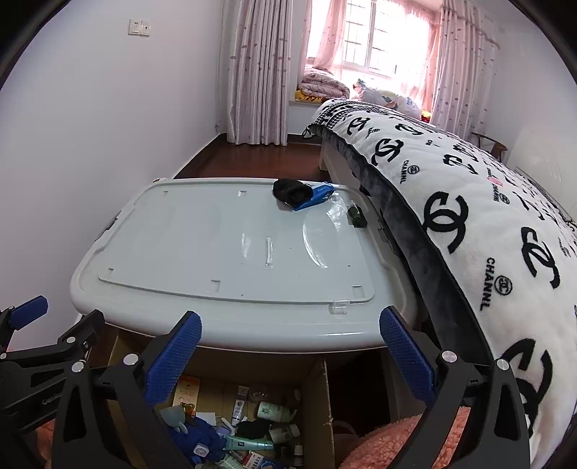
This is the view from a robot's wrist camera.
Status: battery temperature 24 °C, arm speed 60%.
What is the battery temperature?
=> 24 °C
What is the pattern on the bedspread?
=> It has black interlocking-C logos and lettering on white.
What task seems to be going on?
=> Sorting or tidying small items
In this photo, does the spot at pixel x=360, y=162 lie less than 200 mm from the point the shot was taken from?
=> Nope.
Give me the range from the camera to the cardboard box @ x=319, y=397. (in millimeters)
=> 288 mm.
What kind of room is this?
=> It looks like a bedroom with a bed and a curtained window.
